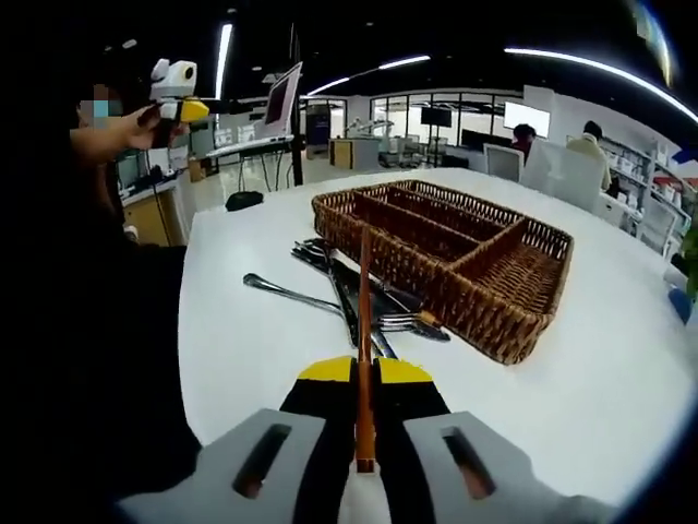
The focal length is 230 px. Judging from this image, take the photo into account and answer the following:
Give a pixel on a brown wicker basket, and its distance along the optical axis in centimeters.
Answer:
[480, 317], 16.0 centimeters

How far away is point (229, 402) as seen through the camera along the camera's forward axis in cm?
12.0

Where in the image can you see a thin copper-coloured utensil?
(365,295)

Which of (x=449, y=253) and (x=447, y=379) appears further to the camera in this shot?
(x=449, y=253)

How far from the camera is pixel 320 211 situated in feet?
1.086

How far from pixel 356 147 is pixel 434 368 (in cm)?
533.4

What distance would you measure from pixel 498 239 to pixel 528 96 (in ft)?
17.920

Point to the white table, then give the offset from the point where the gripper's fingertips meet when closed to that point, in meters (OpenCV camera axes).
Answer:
(251, 360), offset (-0.100, 0.031, 0.029)

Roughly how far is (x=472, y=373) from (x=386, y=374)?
10.0cm

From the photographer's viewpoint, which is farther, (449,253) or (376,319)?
(449,253)

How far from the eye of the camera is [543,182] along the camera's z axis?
854mm

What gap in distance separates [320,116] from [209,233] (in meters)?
6.558

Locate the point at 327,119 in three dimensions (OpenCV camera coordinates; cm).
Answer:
(-95.1, -383.0, 569.7)

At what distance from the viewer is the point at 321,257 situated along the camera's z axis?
0.280 metres

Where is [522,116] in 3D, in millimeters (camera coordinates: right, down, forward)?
(2148, -1835, 2074)

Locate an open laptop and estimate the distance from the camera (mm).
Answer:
[280,98], 626 mm

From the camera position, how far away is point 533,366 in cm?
14.0

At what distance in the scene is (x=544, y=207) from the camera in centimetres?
55.7

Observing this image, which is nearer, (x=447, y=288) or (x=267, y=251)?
(x=447, y=288)

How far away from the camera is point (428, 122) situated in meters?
3.634

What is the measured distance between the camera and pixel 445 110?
3469mm
